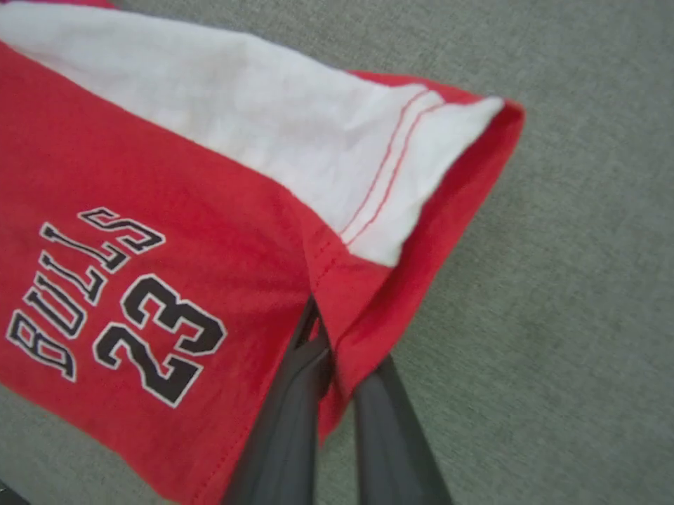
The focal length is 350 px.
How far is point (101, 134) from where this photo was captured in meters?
0.14

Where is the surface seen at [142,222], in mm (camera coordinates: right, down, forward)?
(-76, -12, 134)

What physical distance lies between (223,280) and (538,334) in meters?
0.12

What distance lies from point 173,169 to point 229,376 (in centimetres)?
8.2

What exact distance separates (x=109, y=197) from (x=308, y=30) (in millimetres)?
103

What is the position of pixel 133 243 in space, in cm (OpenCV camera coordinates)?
(-7.9, -0.4, 13.3)

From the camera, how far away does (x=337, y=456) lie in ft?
0.43

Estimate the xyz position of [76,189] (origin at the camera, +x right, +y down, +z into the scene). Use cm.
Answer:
(-10.6, -2.6, 13.9)

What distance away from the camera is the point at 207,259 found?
0.13 meters

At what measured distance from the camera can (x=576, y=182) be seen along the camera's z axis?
12.9 cm

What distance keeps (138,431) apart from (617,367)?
0.614 feet

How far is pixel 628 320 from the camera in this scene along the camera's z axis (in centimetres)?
12.7

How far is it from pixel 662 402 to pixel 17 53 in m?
0.29

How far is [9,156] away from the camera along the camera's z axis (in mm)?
141

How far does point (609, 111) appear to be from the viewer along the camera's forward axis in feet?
0.44

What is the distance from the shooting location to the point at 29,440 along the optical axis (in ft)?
0.47

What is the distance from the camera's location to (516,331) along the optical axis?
0.420 feet
